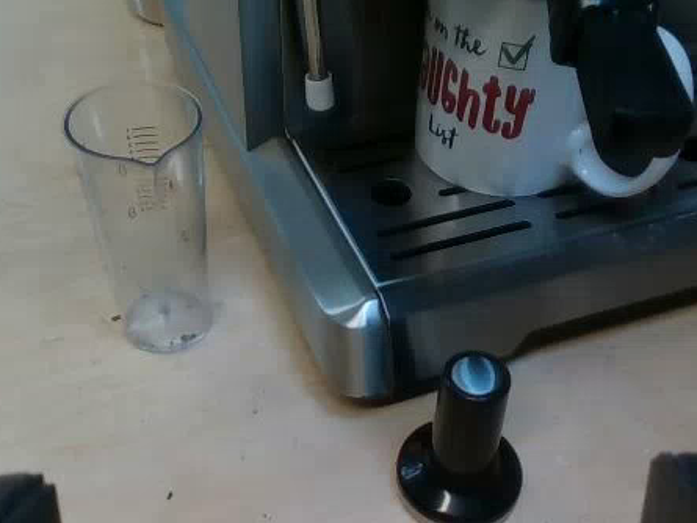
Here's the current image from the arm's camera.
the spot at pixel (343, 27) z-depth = 425mm
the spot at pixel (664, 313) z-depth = 453mm
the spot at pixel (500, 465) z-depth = 372mm
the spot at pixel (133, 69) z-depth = 599mm
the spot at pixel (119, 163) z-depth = 352mm
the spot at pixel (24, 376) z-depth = 415mm
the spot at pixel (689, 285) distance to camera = 437mm
